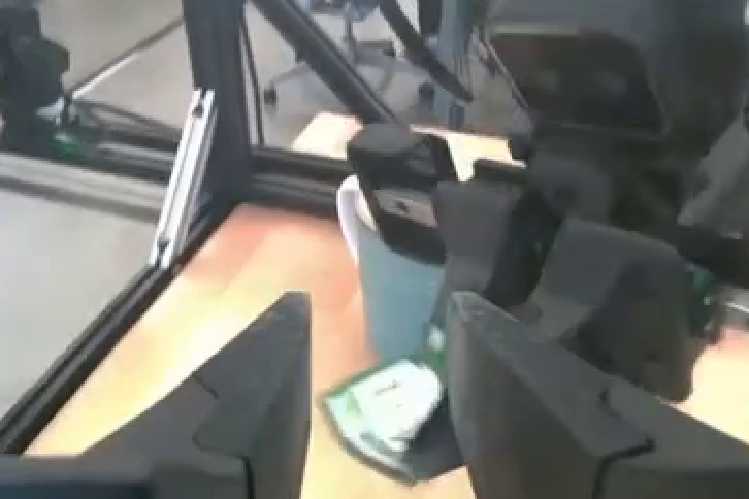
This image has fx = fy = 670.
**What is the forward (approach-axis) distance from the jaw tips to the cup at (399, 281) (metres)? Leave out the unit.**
0.27

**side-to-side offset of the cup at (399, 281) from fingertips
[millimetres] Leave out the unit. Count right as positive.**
41

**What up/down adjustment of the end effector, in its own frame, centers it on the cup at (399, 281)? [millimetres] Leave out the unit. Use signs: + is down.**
115

